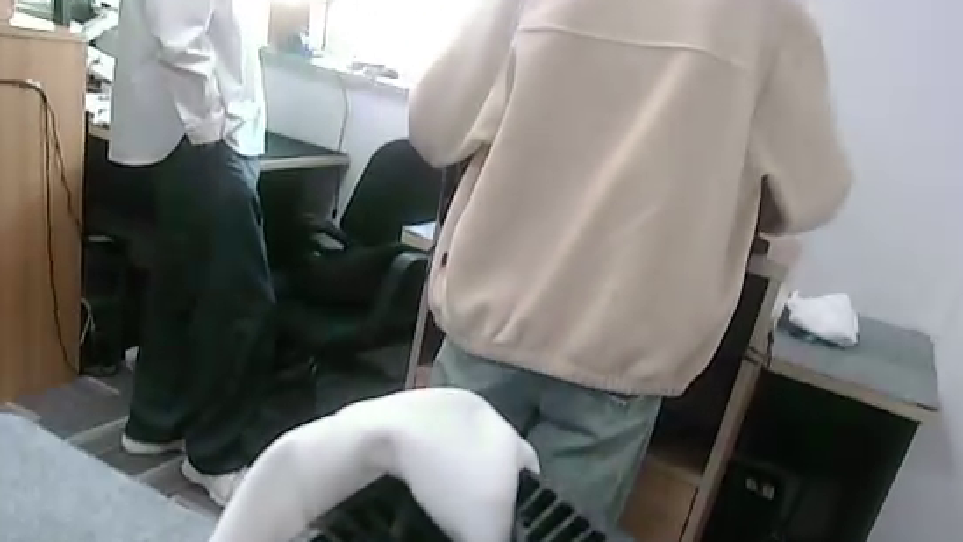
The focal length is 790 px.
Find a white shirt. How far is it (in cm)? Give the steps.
Location: (192, 6)
Edges: (117, 40), (258, 42)
Size in pixels = √((258 − 117)² + (42 − 40)²) = 141 px
Actual size ≈ 28.7 cm
Distance = focal length × actual size ÷ size in pixels = 790 × 28.7 ÷ 141 = 160.8 cm
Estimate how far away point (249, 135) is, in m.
1.718
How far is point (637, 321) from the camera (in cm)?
101.9
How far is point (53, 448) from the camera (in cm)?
72.3
